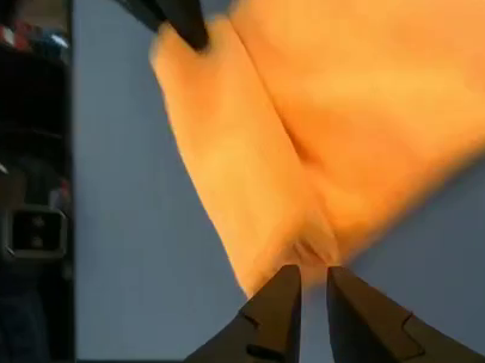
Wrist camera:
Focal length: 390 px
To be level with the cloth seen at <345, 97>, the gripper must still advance 2.9in.
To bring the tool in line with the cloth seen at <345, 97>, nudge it right.
